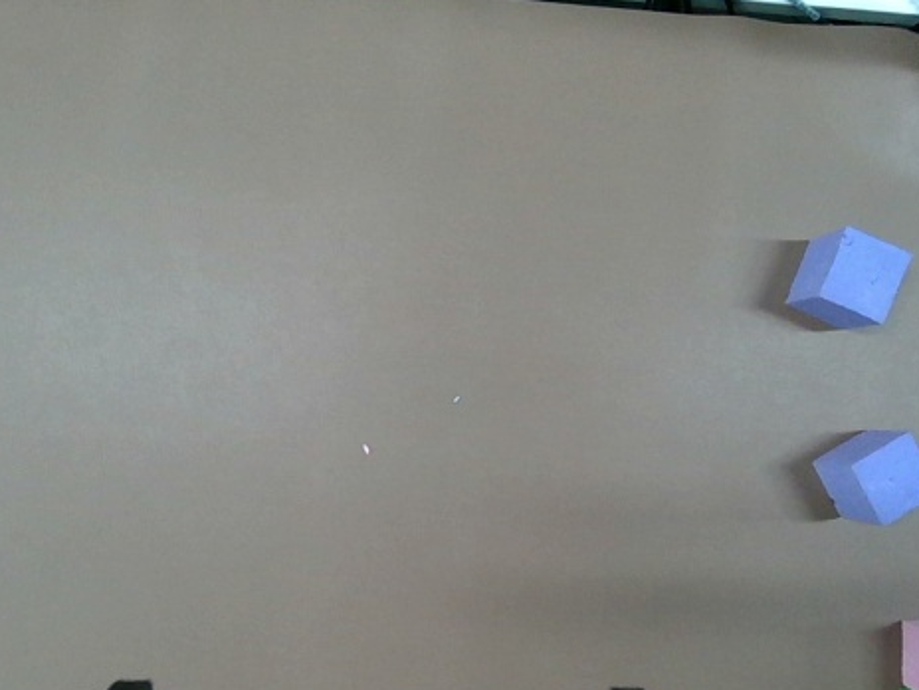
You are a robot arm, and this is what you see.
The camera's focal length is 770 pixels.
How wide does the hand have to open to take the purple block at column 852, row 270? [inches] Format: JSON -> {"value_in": 3.0}
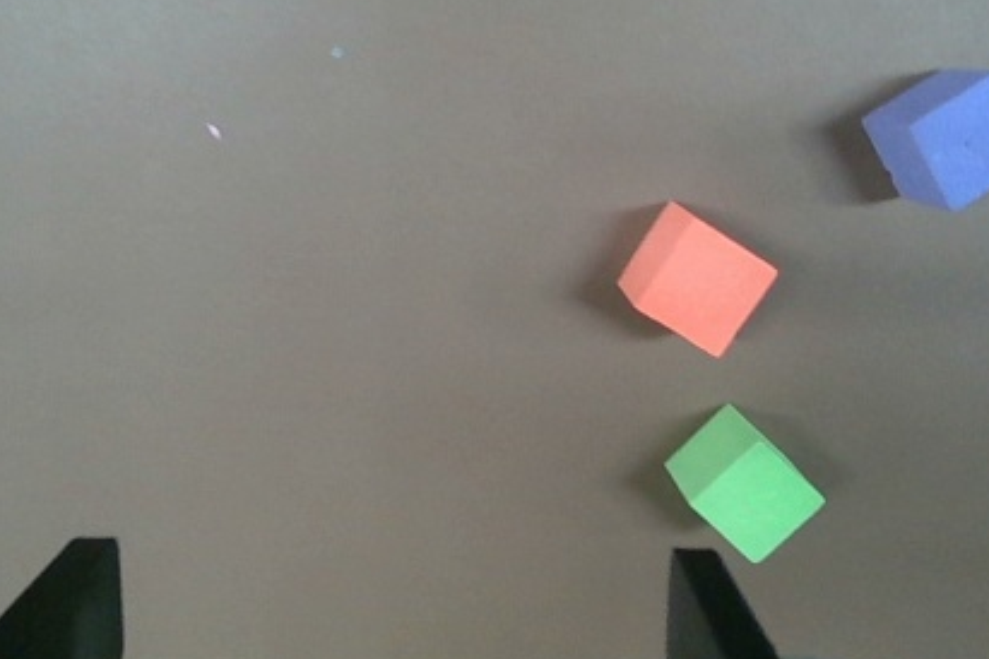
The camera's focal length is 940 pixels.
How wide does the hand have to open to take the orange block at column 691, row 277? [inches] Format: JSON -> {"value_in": 2.9}
